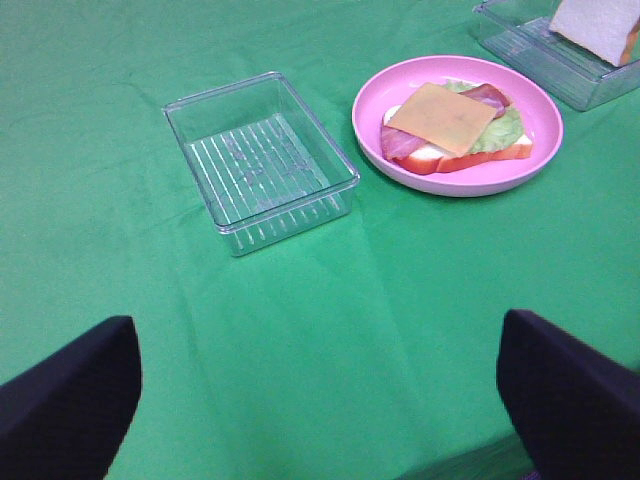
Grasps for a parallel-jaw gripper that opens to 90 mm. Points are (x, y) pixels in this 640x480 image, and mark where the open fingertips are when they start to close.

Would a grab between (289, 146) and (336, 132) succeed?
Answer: Yes

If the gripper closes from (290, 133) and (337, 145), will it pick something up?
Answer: No

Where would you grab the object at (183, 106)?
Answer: [[293, 149], [337, 136]]

